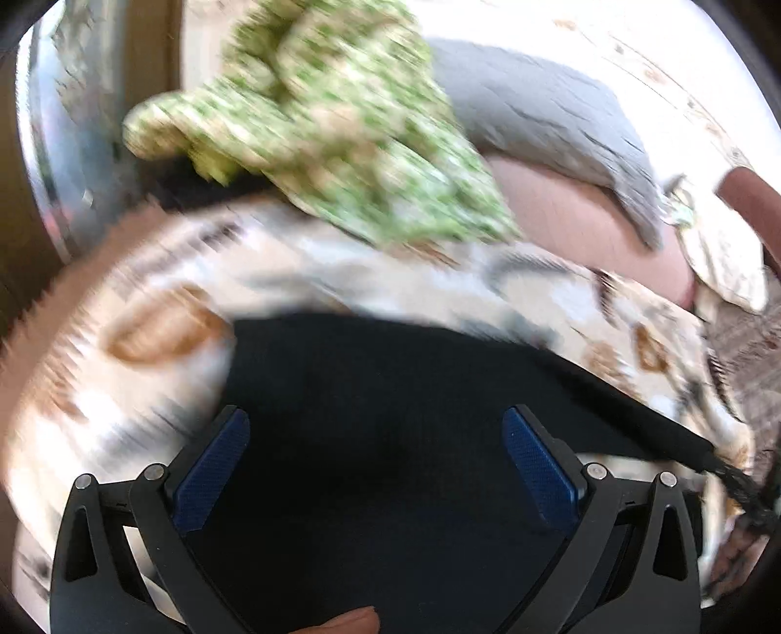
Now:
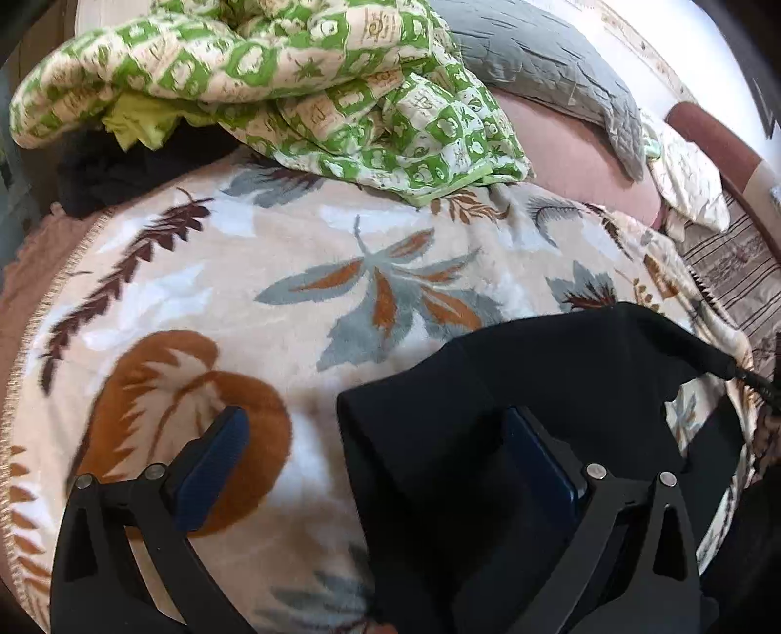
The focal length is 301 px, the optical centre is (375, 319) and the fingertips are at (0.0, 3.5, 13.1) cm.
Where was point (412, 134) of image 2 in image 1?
[386, 195]
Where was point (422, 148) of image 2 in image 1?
[393, 206]
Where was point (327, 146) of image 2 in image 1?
[330, 198]
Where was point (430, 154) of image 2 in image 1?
[399, 211]
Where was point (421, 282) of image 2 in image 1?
[333, 295]
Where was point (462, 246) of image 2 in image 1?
[385, 279]
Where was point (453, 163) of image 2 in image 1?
[416, 219]
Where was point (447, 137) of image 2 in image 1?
[413, 199]
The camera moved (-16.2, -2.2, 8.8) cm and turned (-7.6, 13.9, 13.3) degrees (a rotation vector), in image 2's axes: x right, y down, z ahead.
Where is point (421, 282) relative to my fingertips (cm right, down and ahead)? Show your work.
Same point in image 1: (333, 295)
Lens distortion: small
Without the rotation = (333, 295) rotated by (7.6, -13.9, -13.3) degrees = (244, 272)
Parallax in x = 244 − 421 = -177 px
Pixels from centre = 244 − 375 = -131 px
Depth = (focal length × move right − pixels from centre × move ahead) ÷ parallax = (301 × (-16.2) − (-131) × 8.8) ÷ (-177) = (-4876.2 − (-1152.8)) ÷ (-177) = -3723.4 ÷ (-177) = 21.0 cm
Right of the camera = (x − centre x) × depth ÷ focal length = (421 − 375) × 21.0 ÷ 301 = 3.2 cm
Down from the camera = (y − centre y) × depth ÷ focal length = (282 − 319) × 21.0 ÷ 301 = -2.6 cm
From the fingertips = (right, down, depth) − fingertips = (3.2, -2.6, 21.0) − (0.0, 3.5, 13.1) = (3.2, -6.1, 7.9) cm
Is that point where the fingertips would close? no
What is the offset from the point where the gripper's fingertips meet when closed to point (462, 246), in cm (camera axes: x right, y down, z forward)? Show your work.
Same point in image 1: (385, 279)
Lens distortion: small
Without the rotation = (385, 279) rotated by (7.6, -13.9, -13.3) degrees = (296, 243)
Parallax in x = 296 − 462 = -166 px
Pixels from centre = 296 − 375 = -79 px
Depth = (focal length × move right − pixels from centre × move ahead) ÷ parallax = (301 × (-16.2) − (-79) × 8.8) ÷ (-166) = (-4876.2 − (-695.2)) ÷ (-166) = -4181 ÷ (-166) = 25.2 cm
Right of the camera ≈ 7.7 cm
Down from the camera ≈ -6.4 cm
From the fingertips = (right, down, depth) − fingertips = (7.7, -6.4, 25.2) − (0.0, 3.5, 13.1) = (7.7, -9.9, 12.1) cm
Is that point where the fingertips would close? no
